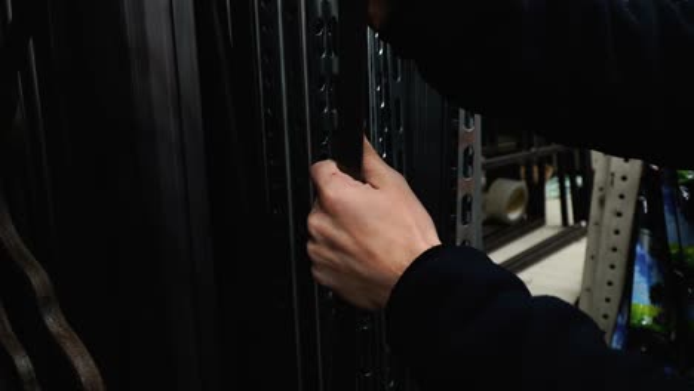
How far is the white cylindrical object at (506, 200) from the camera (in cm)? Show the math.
Opposite edges: (507, 178), (507, 223)
True size: about 22.6 cm
Size in the image = 223 - 178 = 45 px
Focal length: about 570 px
Depth = focal length * true size / size in the image = 570 * 22.6 / 45 = 286.3 cm
